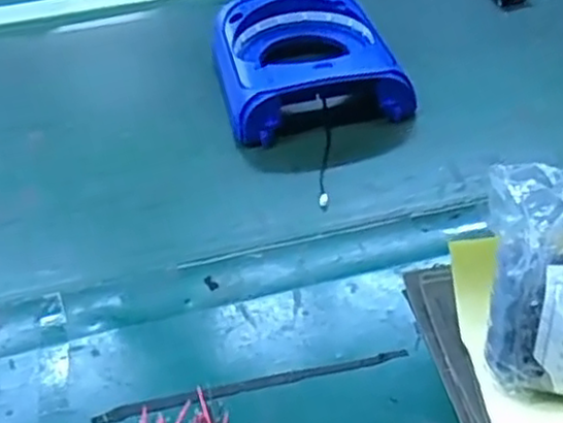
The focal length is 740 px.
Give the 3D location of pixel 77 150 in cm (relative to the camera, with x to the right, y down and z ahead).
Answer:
(-19.6, -5.9, 72.4)

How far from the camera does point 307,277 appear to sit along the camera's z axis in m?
0.542

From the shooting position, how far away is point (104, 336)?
1.682ft

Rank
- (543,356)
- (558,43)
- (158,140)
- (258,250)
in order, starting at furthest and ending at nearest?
(558,43), (158,140), (258,250), (543,356)

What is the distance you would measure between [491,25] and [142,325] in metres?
0.538

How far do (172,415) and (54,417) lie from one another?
8.0 cm

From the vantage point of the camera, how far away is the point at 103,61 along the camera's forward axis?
1.016 metres

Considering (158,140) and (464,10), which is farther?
(464,10)

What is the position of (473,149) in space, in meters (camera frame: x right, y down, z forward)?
(0.174, -0.056, 0.659)

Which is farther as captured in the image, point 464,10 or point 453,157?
point 464,10

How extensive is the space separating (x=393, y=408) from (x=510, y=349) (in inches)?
3.18

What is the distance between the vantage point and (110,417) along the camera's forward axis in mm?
459

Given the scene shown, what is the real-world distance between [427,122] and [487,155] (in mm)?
76

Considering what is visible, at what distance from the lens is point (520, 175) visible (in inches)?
15.87

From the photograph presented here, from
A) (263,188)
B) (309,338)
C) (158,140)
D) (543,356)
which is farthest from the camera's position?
(158,140)

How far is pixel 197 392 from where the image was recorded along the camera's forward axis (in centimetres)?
45.6

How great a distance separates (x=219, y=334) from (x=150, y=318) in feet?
0.177

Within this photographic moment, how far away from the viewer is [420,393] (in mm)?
454

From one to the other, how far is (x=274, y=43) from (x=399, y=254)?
0.987ft

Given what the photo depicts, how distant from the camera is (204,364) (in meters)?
0.481

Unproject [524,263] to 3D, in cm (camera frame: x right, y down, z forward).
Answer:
(13.5, 2.9, 40.3)

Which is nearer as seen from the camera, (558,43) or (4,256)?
(4,256)

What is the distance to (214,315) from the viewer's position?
51.7 centimetres
